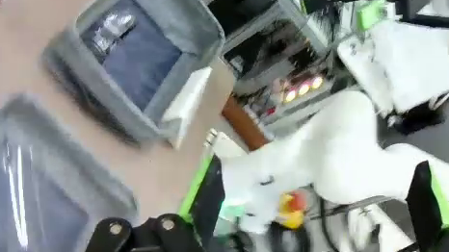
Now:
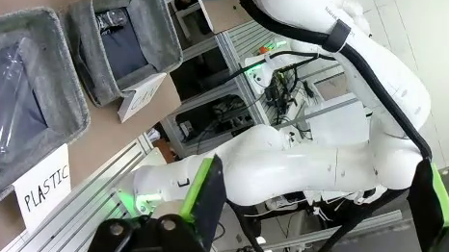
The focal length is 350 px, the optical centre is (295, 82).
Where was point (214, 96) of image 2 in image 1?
[260, 25]
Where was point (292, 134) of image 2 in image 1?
[353, 46]
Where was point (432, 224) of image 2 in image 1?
on the gripper
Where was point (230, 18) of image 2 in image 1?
out of view
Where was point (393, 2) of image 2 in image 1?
out of view
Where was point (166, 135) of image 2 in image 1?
hidden
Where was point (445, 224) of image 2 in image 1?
on the gripper
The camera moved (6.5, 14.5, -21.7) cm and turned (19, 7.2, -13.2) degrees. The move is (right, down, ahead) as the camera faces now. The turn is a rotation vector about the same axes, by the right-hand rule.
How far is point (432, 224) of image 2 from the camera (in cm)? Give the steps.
In image 1: it moves with the camera, so can't triangulate
Depth by eye ≈ 11.7 cm
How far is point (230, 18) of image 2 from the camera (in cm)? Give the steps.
In image 1: out of view, so can't triangulate
Depth by eye ≈ 201.3 cm
